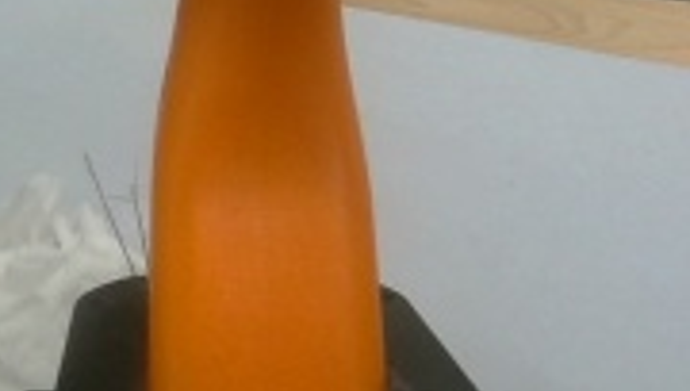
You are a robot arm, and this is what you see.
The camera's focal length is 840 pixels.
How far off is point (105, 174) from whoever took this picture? Its depth is about 0.337 m.
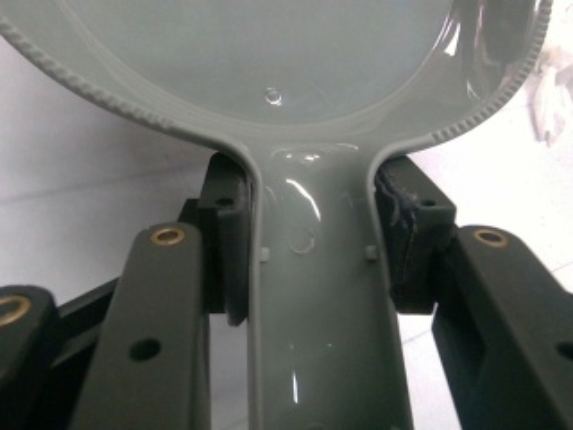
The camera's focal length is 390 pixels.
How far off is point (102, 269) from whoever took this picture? Its depth is about 0.128 m.
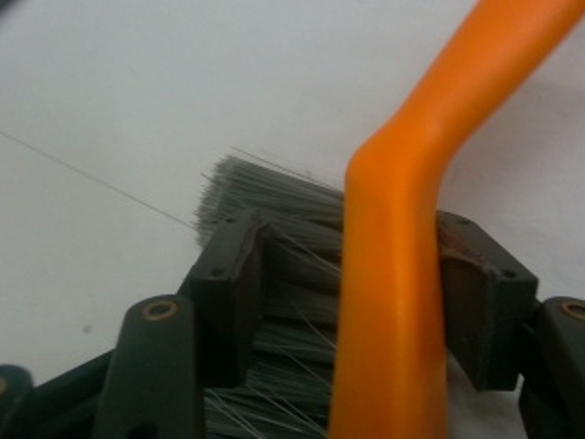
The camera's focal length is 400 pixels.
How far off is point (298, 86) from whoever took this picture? Its depth is about 0.152 m.
